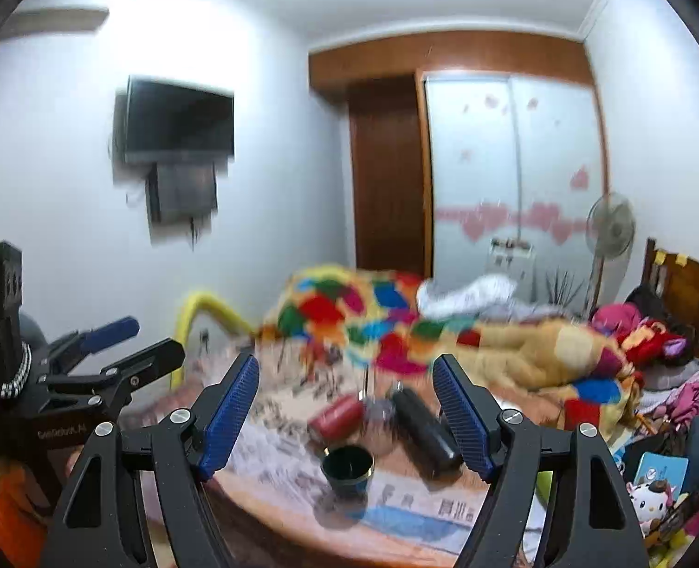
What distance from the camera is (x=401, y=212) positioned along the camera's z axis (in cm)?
289.3

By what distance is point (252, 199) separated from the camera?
1.812 metres

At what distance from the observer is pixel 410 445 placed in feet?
1.467

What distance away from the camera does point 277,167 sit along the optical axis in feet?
6.630

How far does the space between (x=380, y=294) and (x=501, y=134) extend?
5.460 ft

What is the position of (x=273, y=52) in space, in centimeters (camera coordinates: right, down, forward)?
(-60.1, -186.8, 168.8)

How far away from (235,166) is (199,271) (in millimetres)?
705

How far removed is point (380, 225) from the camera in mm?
3034

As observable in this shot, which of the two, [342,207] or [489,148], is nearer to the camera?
[489,148]

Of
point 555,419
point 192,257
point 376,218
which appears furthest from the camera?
point 376,218

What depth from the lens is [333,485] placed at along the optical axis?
12.90 inches

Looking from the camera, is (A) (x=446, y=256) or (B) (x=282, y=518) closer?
(B) (x=282, y=518)

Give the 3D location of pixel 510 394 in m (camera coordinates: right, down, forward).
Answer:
(0.423, 0.288, 0.624)

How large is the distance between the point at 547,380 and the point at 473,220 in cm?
169.6

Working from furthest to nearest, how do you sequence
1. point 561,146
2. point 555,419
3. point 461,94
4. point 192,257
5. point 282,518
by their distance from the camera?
point 461,94, point 561,146, point 192,257, point 555,419, point 282,518

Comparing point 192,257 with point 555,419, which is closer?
point 555,419

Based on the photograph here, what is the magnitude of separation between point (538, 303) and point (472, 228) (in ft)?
2.691

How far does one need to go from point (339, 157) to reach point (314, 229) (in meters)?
0.944

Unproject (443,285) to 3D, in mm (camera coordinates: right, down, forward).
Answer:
(792, 15, 2321)

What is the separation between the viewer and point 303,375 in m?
0.793

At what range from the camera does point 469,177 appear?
1.998m

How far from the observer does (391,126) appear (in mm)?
2665

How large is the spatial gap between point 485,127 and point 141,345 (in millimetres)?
2671
